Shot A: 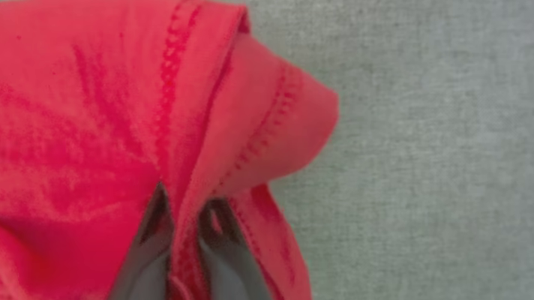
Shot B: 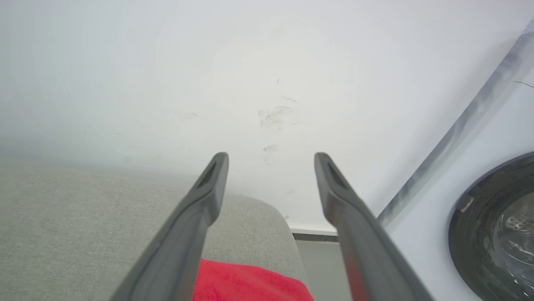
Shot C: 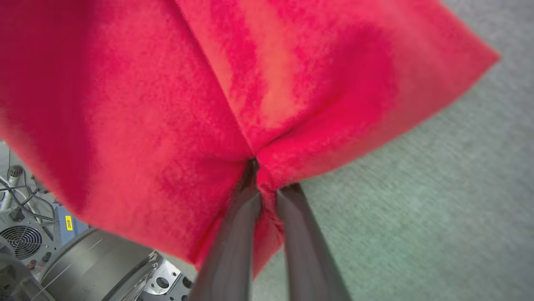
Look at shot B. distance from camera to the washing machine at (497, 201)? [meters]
0.513 m

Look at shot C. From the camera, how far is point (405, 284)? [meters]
0.082 m

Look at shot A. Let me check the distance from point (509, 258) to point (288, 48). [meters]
0.122 m

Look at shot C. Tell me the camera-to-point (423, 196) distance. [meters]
0.072 m

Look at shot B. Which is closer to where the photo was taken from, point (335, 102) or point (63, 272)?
point (63, 272)

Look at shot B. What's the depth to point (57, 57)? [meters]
0.408 m

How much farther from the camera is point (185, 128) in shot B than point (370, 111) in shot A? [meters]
0.374 m

